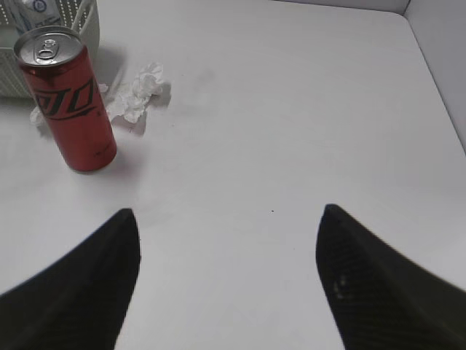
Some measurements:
Operator: What side-to-side motion aligns the claw with the basket at x=81, y=18 in millimeters? Just the number. Count right as positive.
Robot: -179
Operator: What side-to-side motion aligns the claw with the red can at x=52, y=57 in millimeters? Just the number. Positive means right.
Robot: -136
Operator: How far must I push the gripper forward so the fingertips line up with the basket at x=81, y=18 in millimeters? Just the number.
Robot: 391
Operator: Tell me the distance from the viewpoint to the red can at x=52, y=57. Answer in millimeters. Just the number.
Robot: 282
Operator: Teleop question: on the wrist feed, do I drive up or down to aim at the basket at x=81, y=18?
Robot: up
